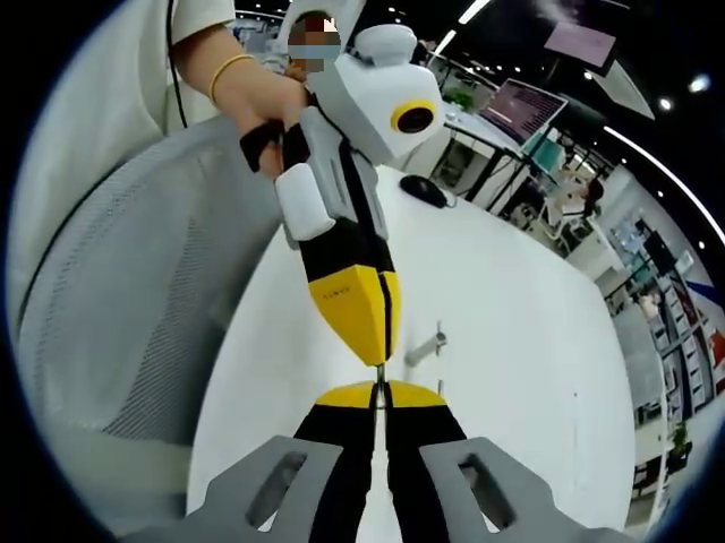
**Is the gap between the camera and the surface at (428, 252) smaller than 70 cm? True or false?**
True.

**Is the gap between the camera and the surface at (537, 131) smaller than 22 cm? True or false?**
False.

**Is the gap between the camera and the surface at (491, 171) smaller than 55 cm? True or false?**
False.

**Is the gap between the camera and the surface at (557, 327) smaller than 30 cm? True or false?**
False.

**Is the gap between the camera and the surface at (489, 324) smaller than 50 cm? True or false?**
True.

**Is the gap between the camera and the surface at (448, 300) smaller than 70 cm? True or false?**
True.

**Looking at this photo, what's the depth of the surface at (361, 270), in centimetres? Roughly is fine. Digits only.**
10

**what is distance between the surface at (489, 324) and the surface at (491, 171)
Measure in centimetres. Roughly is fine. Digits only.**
67

